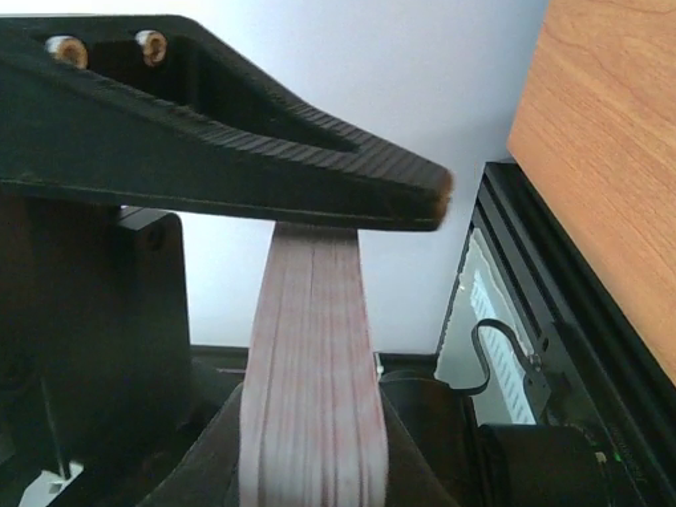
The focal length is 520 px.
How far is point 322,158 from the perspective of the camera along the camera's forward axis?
0.075m

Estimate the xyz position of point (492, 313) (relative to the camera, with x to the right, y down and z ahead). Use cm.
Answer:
(13.8, 5.4, 48.2)

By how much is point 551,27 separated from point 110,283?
1.230 feet

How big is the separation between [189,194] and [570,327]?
1.100 feet

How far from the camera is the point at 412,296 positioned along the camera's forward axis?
64.0cm

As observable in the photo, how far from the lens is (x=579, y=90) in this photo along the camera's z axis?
1.109 ft

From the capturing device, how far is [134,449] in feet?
0.407

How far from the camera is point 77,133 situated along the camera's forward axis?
0.066 metres

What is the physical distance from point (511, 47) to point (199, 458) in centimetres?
47.0

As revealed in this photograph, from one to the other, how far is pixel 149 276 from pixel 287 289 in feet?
0.225

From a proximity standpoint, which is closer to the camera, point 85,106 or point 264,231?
point 85,106

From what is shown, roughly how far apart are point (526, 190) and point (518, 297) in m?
0.101

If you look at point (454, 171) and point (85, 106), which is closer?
point (85, 106)

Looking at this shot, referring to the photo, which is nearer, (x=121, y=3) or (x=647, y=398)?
(x=647, y=398)

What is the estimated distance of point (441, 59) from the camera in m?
0.463

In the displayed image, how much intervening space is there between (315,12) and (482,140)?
0.661 ft

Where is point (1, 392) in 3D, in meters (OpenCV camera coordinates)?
(-0.063, 0.026, 0.094)

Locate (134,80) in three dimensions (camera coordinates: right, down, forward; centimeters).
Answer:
(-3.7, -3.2, 9.2)

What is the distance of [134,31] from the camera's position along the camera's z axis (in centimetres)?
9.2

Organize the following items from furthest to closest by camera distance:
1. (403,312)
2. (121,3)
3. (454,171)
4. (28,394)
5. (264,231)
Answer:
(403,312), (264,231), (454,171), (121,3), (28,394)

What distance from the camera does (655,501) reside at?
0.855 ft

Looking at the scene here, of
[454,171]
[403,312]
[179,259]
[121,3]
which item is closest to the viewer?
[179,259]

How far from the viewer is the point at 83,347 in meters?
0.110
